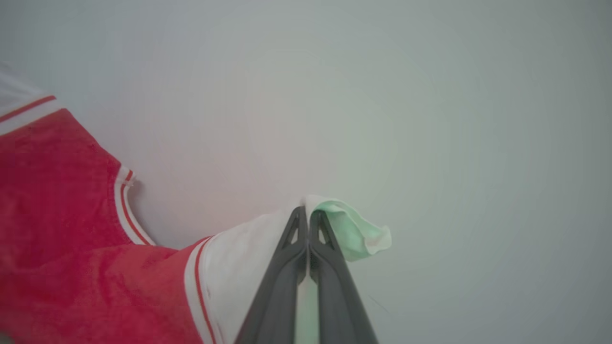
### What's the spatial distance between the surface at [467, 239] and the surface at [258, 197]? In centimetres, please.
16.9 cm

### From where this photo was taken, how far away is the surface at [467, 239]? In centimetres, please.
18.1 cm

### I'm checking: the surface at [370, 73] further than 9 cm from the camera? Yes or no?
Yes

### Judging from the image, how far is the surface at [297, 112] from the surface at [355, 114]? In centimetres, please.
4.6 cm

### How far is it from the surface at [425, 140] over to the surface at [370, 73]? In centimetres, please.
6.5 cm

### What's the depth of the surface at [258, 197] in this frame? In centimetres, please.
20.4 cm

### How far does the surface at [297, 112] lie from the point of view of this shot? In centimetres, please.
19.0 cm

